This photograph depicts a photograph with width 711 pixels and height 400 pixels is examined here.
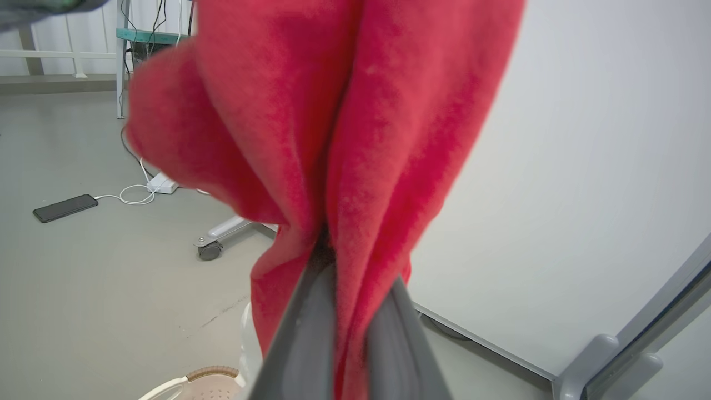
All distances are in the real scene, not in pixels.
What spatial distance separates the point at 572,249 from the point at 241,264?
81.9 centimetres

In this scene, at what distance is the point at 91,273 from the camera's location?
683 mm

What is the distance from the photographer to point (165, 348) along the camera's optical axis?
1.860ft

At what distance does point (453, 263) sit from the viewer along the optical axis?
62.3 cm

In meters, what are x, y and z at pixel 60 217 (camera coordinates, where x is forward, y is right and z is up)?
(0.828, -0.941, -0.062)

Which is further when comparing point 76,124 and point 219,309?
point 76,124

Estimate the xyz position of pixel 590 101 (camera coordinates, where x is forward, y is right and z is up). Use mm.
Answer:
(415, 374, 152)

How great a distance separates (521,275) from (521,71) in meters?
0.394

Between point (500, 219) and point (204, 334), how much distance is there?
693 mm

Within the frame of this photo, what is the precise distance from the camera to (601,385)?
55.1 cm

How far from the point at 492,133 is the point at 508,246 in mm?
233

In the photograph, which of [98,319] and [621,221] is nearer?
[621,221]

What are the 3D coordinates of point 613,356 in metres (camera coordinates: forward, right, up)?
(0.524, 0.531, -0.325)

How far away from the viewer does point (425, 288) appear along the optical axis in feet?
2.248

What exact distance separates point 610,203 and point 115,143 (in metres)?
1.865

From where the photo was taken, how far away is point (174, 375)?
524 millimetres

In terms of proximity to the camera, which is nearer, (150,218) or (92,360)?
(92,360)

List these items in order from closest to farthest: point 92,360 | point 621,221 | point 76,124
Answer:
point 621,221 < point 92,360 < point 76,124

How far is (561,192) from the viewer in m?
0.476

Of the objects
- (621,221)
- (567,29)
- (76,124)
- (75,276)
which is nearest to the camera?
(567,29)

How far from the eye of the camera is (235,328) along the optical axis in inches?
25.18

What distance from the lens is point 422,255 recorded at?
0.656 metres

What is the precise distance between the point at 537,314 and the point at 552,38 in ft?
1.740
